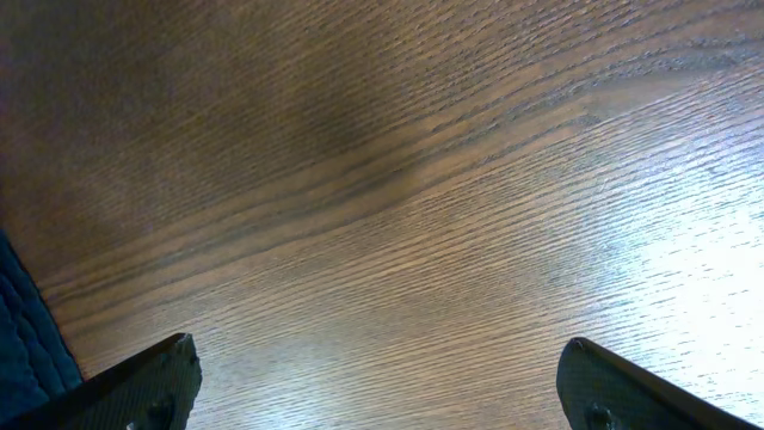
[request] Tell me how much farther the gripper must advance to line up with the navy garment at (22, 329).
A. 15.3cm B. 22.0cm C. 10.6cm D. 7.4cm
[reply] C
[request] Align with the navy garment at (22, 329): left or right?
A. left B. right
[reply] A
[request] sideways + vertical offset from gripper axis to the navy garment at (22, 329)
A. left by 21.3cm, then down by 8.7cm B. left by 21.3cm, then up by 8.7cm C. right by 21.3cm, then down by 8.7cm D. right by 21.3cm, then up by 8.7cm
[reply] A
